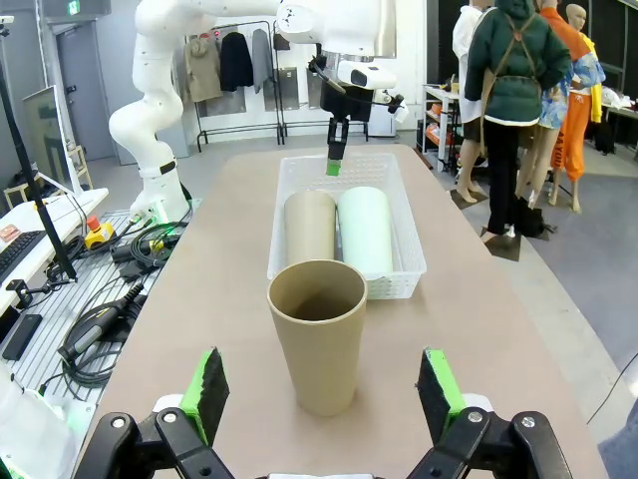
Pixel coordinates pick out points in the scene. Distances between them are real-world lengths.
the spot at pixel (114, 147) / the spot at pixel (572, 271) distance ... 5.02 m
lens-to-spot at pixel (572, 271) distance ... 1.83 m
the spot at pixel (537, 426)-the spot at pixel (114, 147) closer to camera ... The spot at pixel (537, 426)
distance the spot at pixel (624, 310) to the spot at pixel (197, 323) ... 2.15 m
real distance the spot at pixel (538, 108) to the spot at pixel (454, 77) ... 1.63 m
